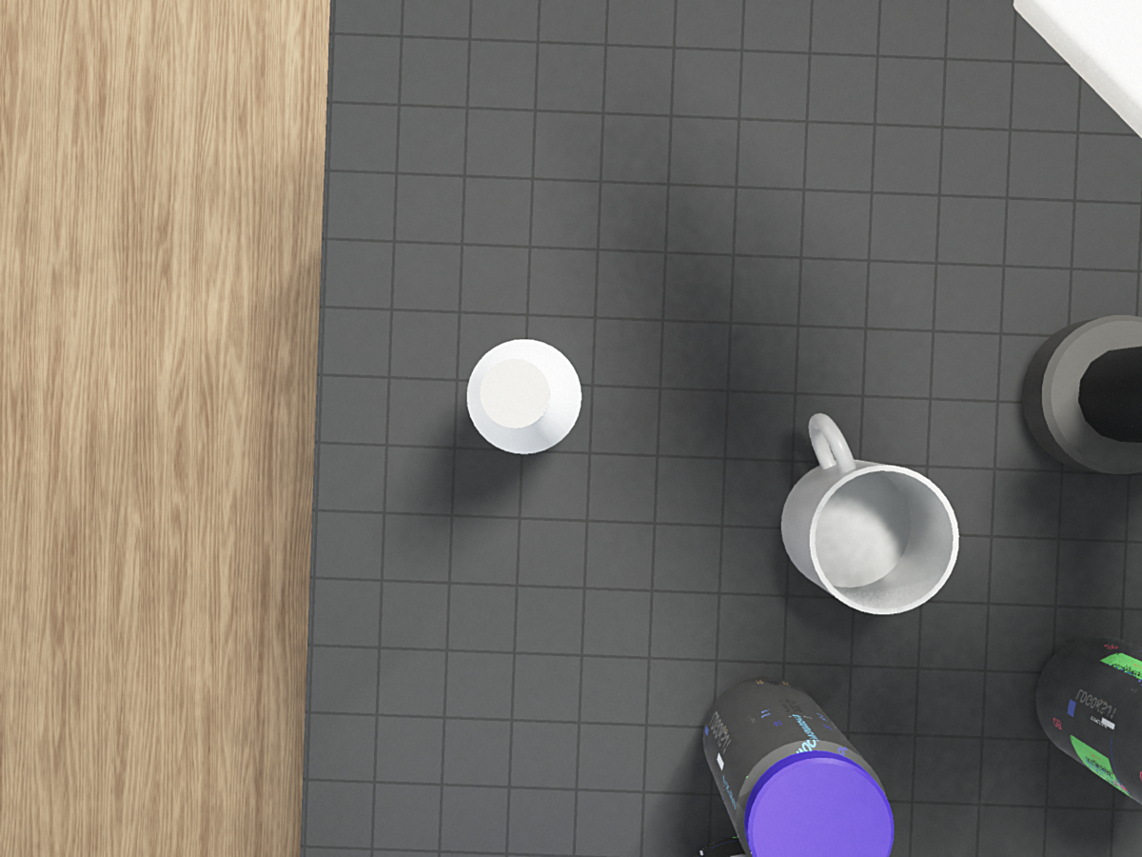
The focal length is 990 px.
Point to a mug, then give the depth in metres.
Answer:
[868, 528], 0.656 metres

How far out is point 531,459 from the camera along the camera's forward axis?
65.8 centimetres

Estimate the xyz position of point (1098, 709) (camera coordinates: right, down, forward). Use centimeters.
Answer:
(31.2, 16.6, 58.4)

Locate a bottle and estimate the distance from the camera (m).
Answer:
(523,396), 0.427 m

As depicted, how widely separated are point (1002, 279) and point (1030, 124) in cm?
10.4

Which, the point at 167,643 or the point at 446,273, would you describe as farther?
the point at 167,643

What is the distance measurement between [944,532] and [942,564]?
1.9cm

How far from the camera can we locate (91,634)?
1.522 metres

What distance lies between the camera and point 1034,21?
0.891 feet

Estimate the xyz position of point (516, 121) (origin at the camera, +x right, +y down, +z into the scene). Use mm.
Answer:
(-36, -204, 655)

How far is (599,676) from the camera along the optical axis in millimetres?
661

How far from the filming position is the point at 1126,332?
0.624m

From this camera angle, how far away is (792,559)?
0.654 meters

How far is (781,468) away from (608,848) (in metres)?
0.281

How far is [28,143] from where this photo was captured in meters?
1.510

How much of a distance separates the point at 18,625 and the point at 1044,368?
1.496 metres

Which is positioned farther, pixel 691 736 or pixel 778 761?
pixel 691 736

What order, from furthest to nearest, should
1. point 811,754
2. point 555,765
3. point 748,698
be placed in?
point 555,765
point 748,698
point 811,754

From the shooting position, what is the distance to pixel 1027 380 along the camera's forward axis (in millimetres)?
650
